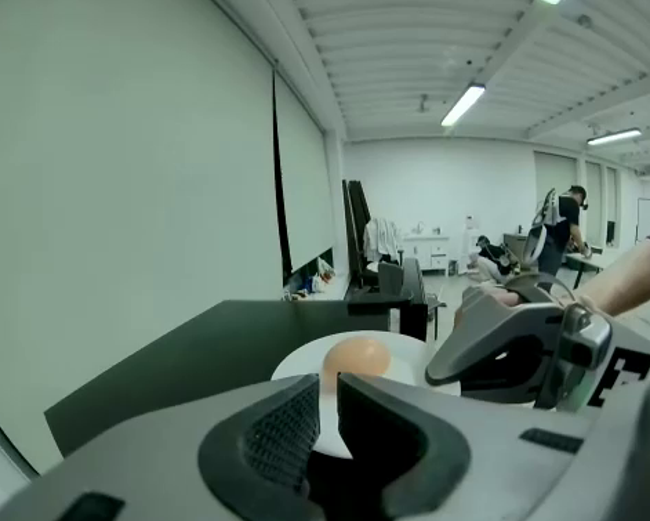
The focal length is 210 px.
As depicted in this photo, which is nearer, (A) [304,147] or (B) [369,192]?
(A) [304,147]

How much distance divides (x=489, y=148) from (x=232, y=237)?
5024mm

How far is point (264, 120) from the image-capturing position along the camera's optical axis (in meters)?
1.364

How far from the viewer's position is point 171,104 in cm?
60.5

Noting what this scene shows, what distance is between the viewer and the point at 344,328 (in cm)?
27.5

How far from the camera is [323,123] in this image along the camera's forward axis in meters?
2.815

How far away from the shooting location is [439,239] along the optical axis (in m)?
3.745

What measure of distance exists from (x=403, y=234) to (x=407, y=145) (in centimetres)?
178.7

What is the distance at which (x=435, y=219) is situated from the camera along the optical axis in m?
3.874

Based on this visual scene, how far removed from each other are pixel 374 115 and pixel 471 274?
3.488m

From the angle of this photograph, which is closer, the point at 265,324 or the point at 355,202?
the point at 265,324

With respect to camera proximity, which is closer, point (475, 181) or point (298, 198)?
point (298, 198)

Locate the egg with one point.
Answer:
[356, 358]

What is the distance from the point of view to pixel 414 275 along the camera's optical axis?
463 mm

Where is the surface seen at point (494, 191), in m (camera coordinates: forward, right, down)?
(3.519, 3.487, -1.477)

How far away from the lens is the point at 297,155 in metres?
1.972

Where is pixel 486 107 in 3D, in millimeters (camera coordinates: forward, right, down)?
(2452, 2578, -2526)

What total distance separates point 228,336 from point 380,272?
1.598 metres
